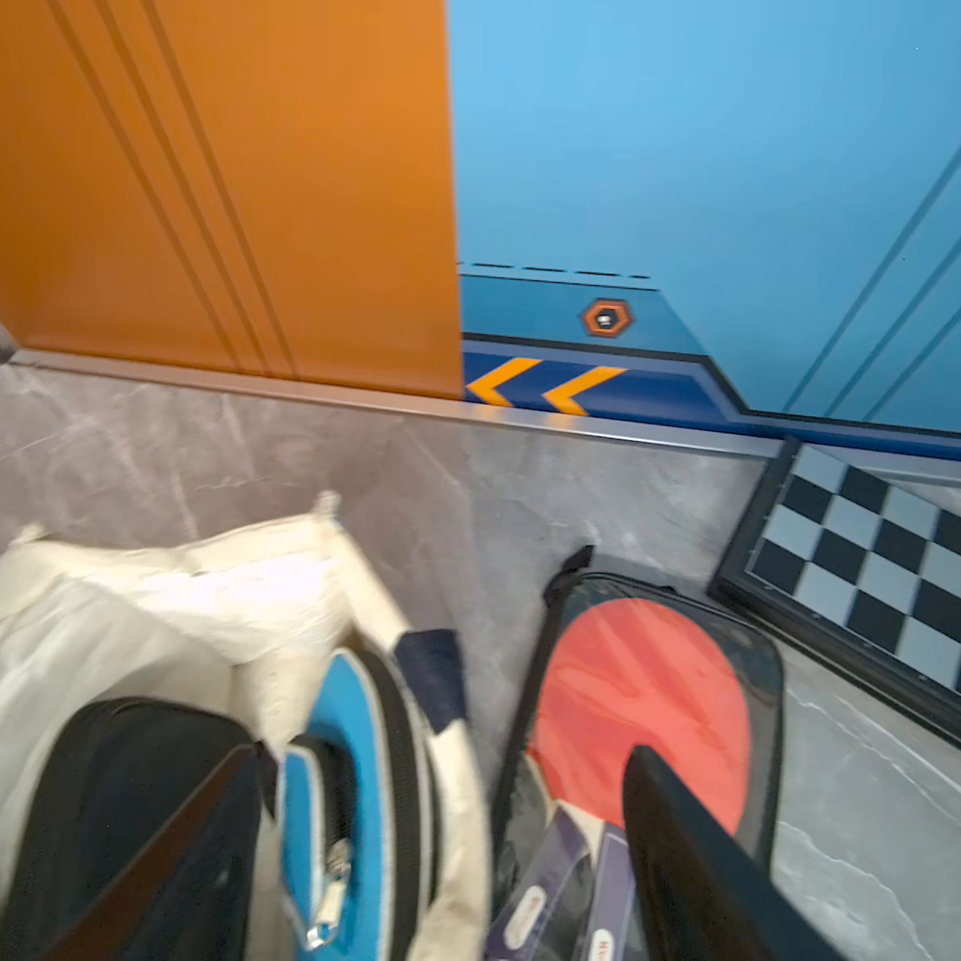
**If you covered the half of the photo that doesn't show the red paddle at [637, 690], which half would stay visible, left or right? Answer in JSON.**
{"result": "right"}

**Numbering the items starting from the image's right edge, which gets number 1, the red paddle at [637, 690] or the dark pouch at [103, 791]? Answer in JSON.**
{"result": "the red paddle"}

